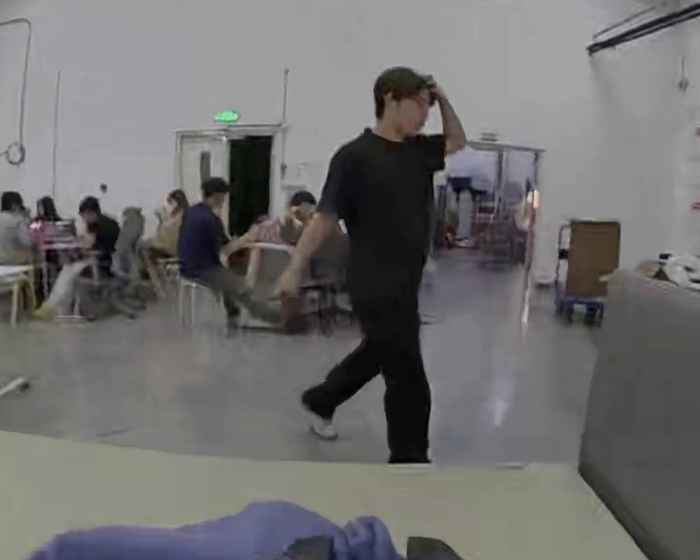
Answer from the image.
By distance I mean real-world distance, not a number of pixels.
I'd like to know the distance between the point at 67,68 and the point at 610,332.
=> 7.90 m
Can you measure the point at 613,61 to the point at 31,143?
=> 8.85 m
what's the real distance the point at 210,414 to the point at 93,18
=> 6.69 m
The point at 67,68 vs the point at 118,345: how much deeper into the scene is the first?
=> 2.66 m
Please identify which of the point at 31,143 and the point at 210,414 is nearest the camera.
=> the point at 210,414
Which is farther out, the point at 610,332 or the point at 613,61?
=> the point at 613,61
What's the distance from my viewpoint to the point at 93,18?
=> 6.27 m
